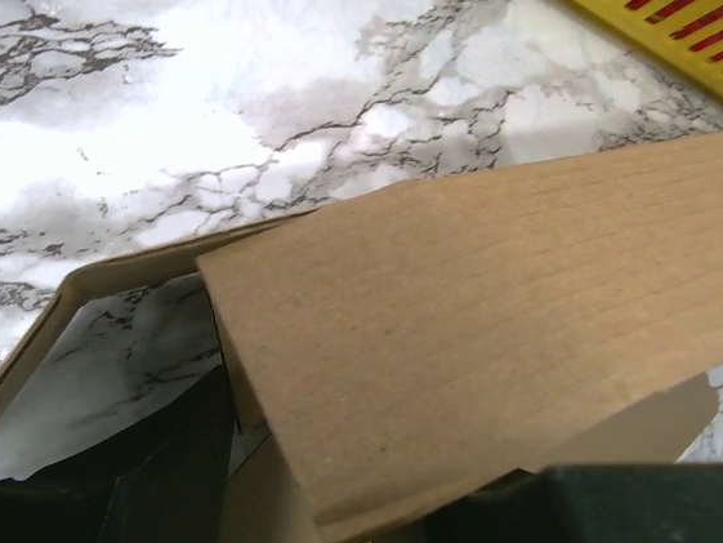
### camera to the plain brown cardboard sheet at [429, 332] distance pls
(in inches)
2.6 inches from the camera.

### Tell me the sideways distance I'd have to cover to line up with the plain brown cardboard sheet at [429, 332]. (in inches)
0.8 inches right, more or less.

